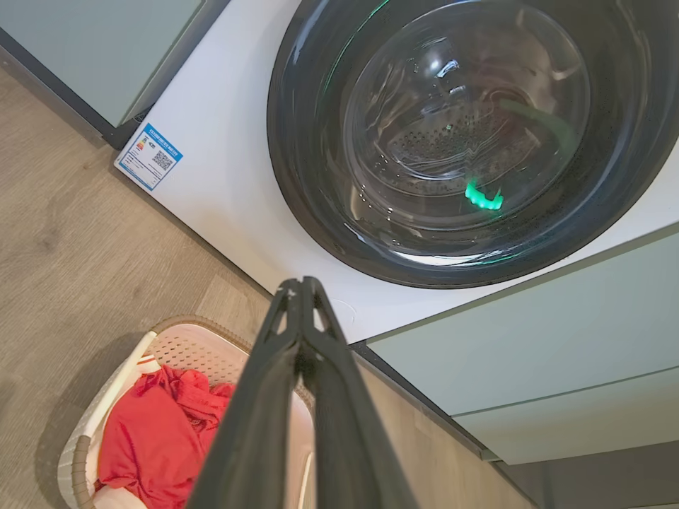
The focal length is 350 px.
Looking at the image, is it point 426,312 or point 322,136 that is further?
point 426,312

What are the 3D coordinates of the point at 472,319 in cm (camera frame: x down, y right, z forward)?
(13.1, 26.8, 72.9)

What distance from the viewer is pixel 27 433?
0.354 metres

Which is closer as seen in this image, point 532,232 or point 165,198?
point 532,232

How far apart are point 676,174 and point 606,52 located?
0.216 meters

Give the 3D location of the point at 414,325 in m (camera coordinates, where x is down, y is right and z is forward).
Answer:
(0.152, 0.159, 0.763)

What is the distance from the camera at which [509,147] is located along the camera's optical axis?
0.478 meters

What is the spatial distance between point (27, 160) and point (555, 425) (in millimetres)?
1374

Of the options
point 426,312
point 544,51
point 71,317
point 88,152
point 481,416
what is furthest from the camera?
point 481,416

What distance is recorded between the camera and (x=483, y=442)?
1.166m

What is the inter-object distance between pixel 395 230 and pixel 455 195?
0.340ft

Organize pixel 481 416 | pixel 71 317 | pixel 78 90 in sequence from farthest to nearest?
pixel 481 416, pixel 78 90, pixel 71 317

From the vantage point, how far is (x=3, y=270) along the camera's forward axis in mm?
399

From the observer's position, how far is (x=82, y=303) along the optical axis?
1.497 ft

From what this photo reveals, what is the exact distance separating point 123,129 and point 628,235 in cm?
80.2

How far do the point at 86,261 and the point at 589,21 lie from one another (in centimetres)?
69.4

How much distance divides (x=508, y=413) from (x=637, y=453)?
604 millimetres

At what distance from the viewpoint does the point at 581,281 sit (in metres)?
0.632

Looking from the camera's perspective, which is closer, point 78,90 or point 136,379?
point 136,379

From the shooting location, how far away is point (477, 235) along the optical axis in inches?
21.41

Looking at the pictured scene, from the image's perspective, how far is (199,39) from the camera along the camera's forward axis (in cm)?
41.5

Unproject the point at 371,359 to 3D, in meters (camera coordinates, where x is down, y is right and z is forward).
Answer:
(0.269, 0.081, 0.904)

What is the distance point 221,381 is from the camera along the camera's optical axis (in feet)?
1.680
